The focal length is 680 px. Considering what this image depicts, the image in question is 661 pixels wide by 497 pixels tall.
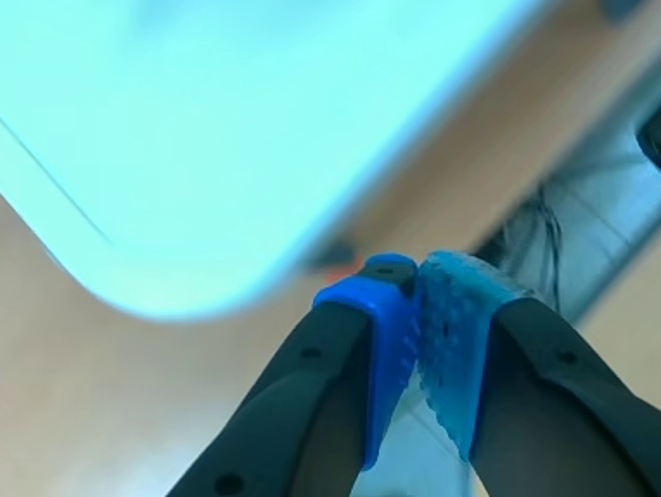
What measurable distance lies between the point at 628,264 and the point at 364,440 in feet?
1.09

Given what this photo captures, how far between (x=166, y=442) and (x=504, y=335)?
0.44 metres

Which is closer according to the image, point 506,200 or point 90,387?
point 506,200

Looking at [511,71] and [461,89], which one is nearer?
[461,89]

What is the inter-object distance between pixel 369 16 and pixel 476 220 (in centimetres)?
22.7

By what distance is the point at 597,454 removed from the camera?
0.07m

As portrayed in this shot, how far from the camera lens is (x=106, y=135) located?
0.839 ft

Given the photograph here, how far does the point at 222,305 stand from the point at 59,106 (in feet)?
0.32

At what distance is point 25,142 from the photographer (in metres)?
0.27

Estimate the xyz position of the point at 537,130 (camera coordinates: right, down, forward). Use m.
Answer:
(0.129, -0.073, 0.421)

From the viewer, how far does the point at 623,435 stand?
0.07 m

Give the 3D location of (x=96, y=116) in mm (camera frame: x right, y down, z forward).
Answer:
(-87, -49, 257)

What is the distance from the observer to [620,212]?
966 millimetres

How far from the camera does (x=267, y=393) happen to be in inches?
3.28

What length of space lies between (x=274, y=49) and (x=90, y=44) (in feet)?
0.24

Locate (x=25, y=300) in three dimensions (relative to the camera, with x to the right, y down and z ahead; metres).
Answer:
(-0.234, 0.040, 0.528)

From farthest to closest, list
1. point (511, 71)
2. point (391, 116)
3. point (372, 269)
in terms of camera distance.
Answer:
point (511, 71)
point (391, 116)
point (372, 269)

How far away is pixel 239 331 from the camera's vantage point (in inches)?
18.85

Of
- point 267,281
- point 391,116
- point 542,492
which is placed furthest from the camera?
point 267,281

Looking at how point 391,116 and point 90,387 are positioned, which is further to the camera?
point 90,387

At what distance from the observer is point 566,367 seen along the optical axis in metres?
0.09

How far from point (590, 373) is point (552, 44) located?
1.231 feet

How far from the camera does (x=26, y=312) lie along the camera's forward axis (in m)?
0.53
